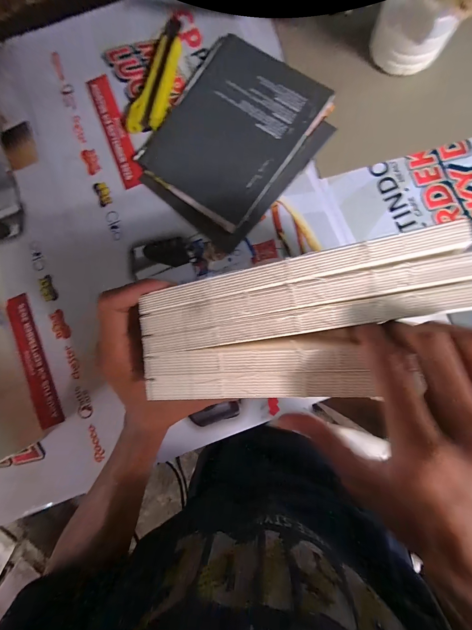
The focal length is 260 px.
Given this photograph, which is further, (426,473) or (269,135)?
(269,135)

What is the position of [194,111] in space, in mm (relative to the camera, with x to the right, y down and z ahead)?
(-54, -266, 345)

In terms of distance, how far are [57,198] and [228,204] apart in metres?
0.230

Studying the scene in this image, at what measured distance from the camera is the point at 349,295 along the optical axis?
0.167 meters

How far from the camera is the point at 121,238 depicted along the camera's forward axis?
344mm

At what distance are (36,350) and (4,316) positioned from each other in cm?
7.1

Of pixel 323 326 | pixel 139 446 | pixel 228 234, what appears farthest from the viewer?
pixel 228 234

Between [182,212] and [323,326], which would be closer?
[323,326]

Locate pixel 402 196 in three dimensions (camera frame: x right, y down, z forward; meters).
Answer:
(0.209, -0.149, 0.331)

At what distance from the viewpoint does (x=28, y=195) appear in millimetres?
354

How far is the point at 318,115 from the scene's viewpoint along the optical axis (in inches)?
13.07

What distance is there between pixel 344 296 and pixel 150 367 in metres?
0.132

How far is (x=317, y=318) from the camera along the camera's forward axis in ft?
0.546

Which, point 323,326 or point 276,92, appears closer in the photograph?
point 323,326

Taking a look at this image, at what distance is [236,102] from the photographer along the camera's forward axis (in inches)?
13.48

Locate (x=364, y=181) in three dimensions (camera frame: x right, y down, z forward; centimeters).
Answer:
(16.3, -16.9, 33.5)

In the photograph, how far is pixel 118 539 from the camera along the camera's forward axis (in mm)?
255

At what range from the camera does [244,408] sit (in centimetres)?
31.6

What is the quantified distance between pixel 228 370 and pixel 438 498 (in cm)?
11.6

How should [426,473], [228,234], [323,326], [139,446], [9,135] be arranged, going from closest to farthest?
[426,473]
[323,326]
[139,446]
[228,234]
[9,135]

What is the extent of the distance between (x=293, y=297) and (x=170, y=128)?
0.323 metres

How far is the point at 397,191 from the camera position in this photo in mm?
332

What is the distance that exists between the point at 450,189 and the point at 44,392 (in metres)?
0.566
